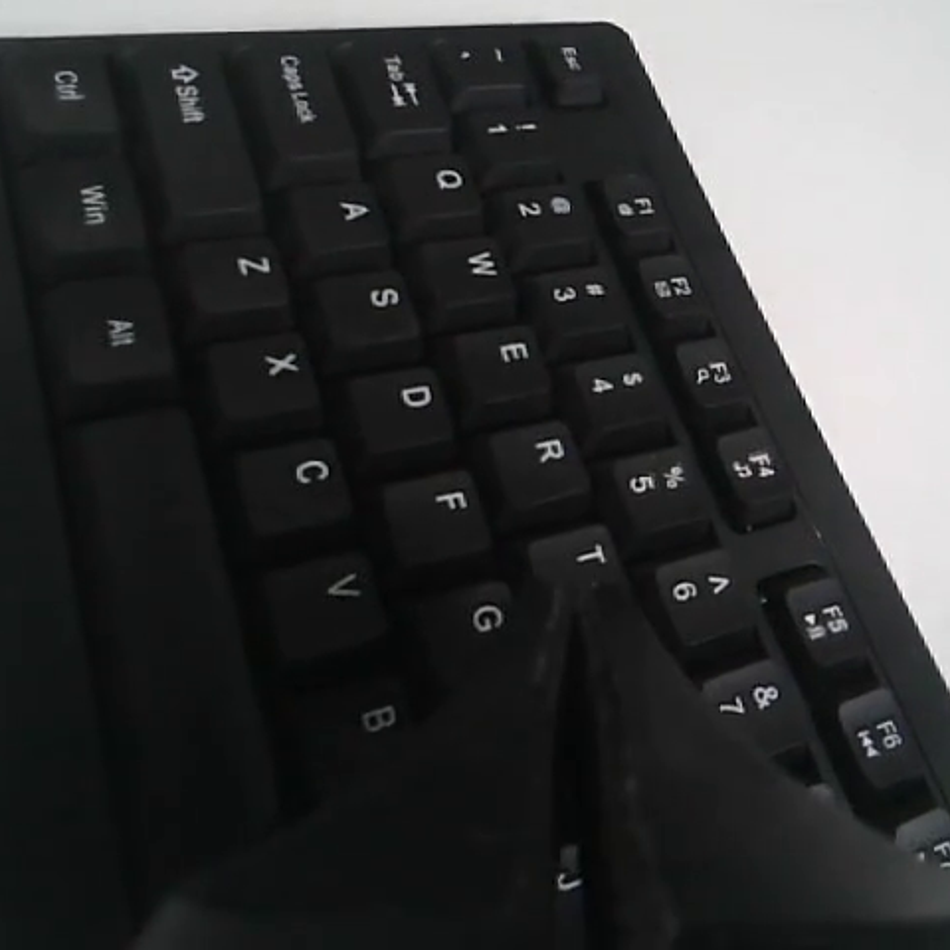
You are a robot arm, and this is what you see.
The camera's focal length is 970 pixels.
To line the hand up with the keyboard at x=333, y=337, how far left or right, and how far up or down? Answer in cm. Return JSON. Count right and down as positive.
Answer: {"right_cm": -3.7, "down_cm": -3.4}
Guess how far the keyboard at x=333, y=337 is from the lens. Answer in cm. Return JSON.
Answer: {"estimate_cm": 15.5}
